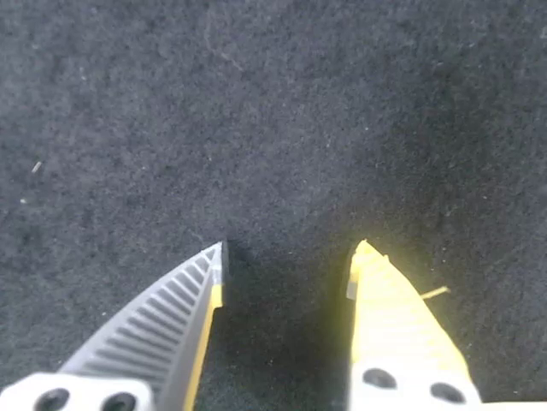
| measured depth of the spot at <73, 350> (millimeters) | 129 |
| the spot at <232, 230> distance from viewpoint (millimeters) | 125 |
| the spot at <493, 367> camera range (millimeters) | 147 |
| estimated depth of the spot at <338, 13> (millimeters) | 113 |
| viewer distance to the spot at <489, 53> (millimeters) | 121 |
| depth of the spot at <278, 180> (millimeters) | 123 |
